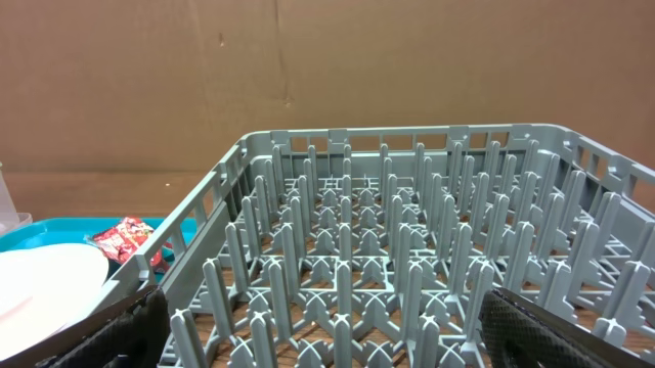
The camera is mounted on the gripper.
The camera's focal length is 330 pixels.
Query: What distance along the pointing axis separates the jaws from the shiny red snack wrapper? Reply in plain English.
Result: Roughly 26.7 centimetres ahead of the tips.
Query: Estimate the left/right move needed to align the gripper with the shiny red snack wrapper. Reply in plain English.
Result: 25.6 centimetres to the left, roughly.
